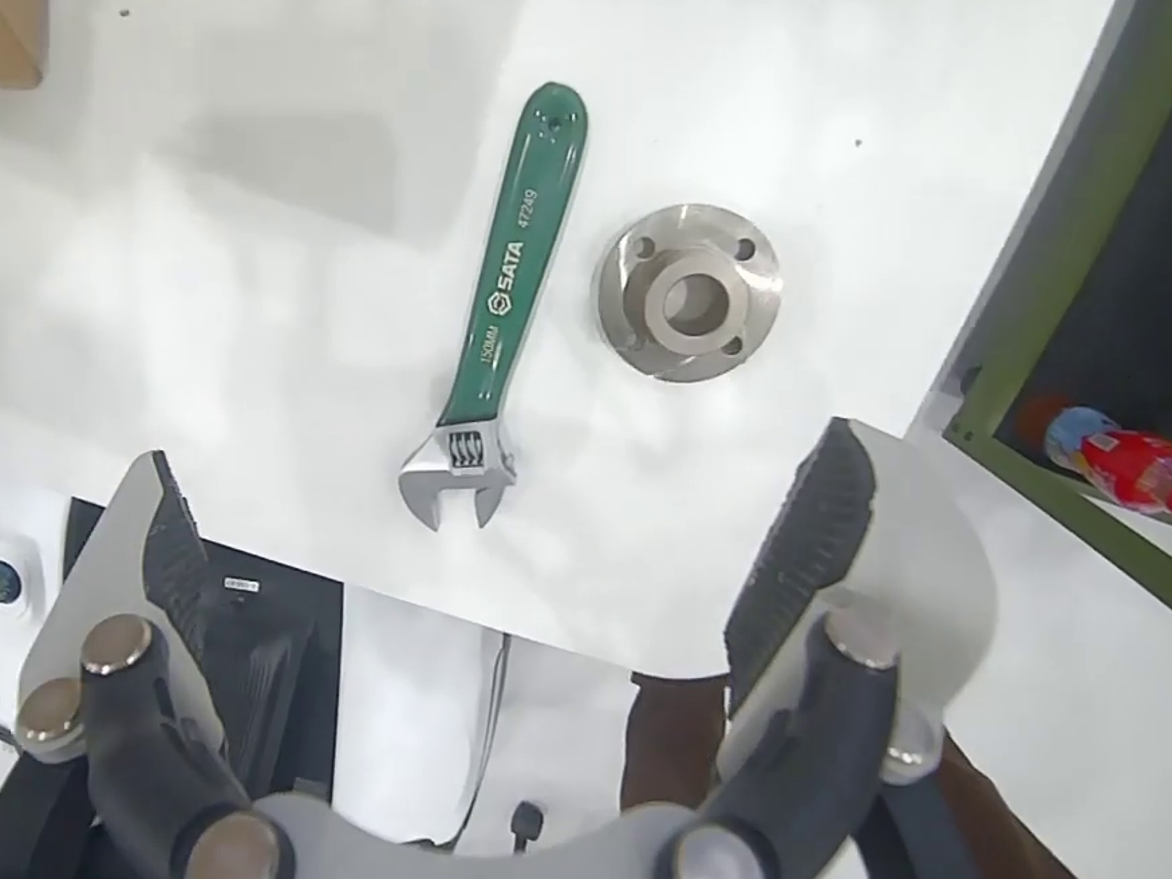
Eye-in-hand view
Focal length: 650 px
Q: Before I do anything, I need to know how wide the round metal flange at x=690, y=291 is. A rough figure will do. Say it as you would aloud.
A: fifty-six millimetres
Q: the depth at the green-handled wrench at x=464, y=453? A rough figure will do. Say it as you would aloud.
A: two hundred thirty-three millimetres
